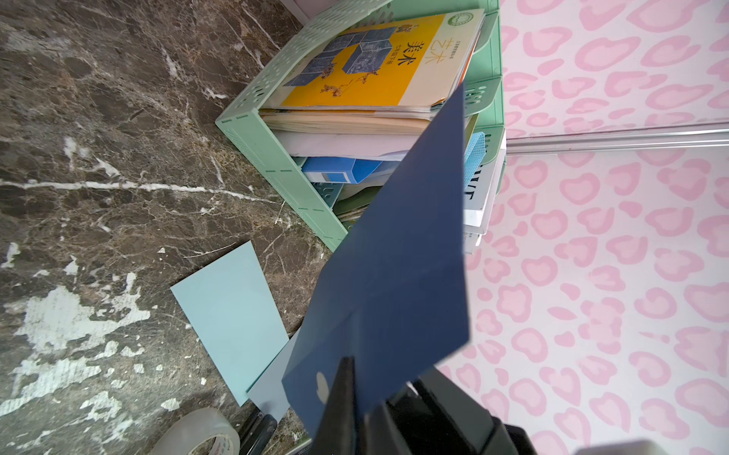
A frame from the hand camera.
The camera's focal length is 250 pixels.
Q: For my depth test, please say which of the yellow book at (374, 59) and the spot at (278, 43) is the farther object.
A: the spot at (278, 43)
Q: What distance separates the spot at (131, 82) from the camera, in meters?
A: 0.259 m
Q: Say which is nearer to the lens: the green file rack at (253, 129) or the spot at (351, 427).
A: the spot at (351, 427)
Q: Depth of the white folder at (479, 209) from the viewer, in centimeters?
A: 36.4 cm
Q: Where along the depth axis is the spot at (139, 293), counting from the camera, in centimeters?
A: 28.3 cm
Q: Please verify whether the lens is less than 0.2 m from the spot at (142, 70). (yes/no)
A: no
